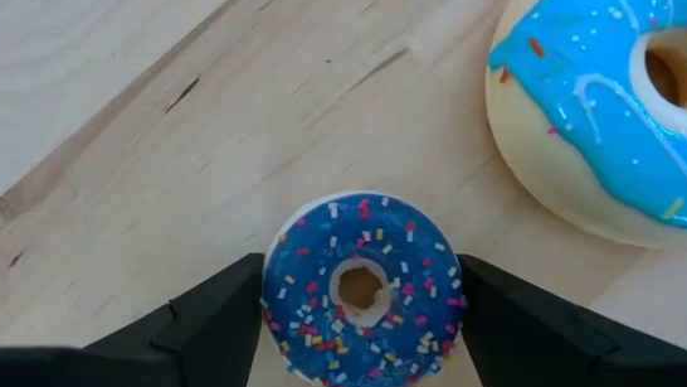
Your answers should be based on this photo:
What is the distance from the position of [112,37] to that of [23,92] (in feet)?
0.094

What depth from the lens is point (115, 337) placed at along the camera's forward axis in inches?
2.41

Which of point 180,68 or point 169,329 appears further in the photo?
point 180,68

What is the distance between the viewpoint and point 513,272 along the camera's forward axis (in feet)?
0.349

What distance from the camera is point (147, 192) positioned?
0.105 m

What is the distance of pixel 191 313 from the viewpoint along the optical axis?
0.070 metres

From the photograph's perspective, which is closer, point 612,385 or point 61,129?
point 612,385

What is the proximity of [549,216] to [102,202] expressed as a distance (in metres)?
0.117

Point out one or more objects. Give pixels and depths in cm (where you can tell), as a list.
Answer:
- big light blue donut (624, 92)
- small dark blue donut (359, 296): 10.1 cm

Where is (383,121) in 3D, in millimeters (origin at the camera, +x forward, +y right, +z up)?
(109, 10, 19)

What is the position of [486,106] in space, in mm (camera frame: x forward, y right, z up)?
(110, 38, 23)

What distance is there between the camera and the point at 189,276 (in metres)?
0.104

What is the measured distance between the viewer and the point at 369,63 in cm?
11.0

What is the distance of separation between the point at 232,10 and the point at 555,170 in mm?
92

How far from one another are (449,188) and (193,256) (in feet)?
0.227

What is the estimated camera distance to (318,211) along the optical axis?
0.307 ft

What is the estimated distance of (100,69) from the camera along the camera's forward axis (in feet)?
0.354
